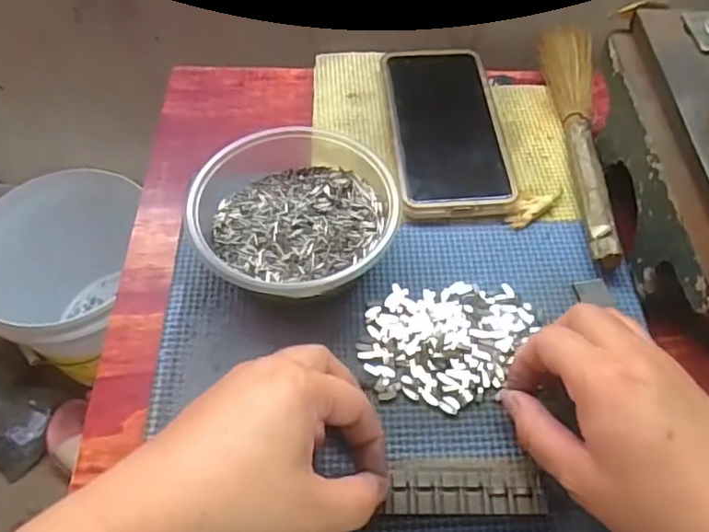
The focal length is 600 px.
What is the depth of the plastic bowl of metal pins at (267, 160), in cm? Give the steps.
Edge pixels: (185, 212), (401, 212)
True size across the view: about 12.5 cm
Apparent size = 401 - 185 = 216 px
Depth = focal length * true size / apparent size = 600 * 12.5 / 216 = 34.7 cm
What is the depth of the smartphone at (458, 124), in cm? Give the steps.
Edge pixels: (436, 50), (463, 217)
True size across the view: about 11.9 cm
Apparent size = sqrt((463 - 436)^2 + (217 - 50)^2) = 169 px
Depth = focal length * true size / apparent size = 600 * 11.9 / 169 = 42.2 cm
